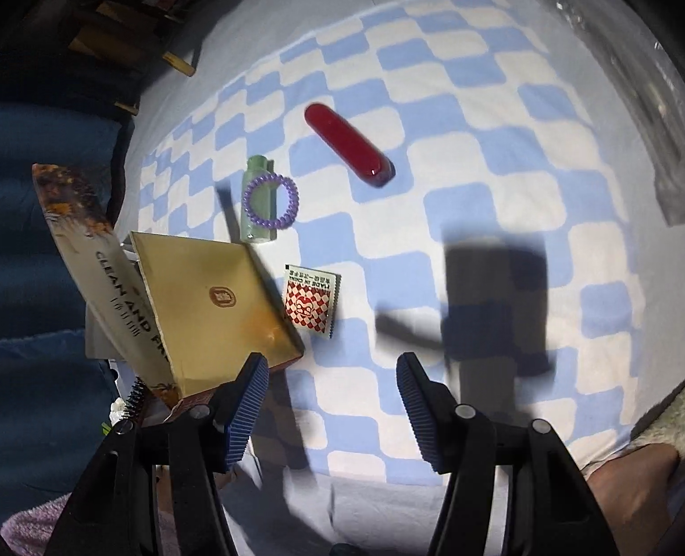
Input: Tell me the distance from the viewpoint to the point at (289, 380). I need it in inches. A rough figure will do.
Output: 11 inches
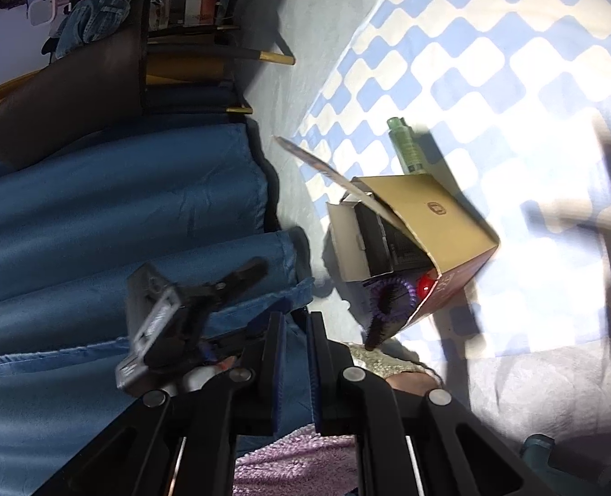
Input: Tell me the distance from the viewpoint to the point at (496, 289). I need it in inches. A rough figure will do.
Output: 13 inches
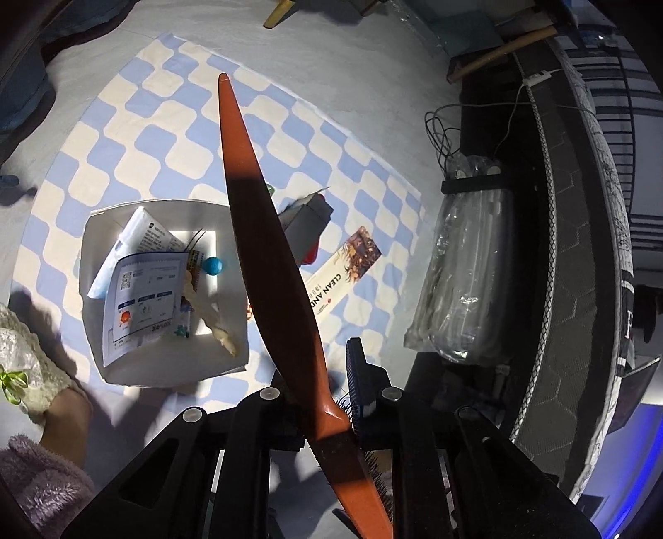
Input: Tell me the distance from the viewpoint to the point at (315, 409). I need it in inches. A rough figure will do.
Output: 3 inches
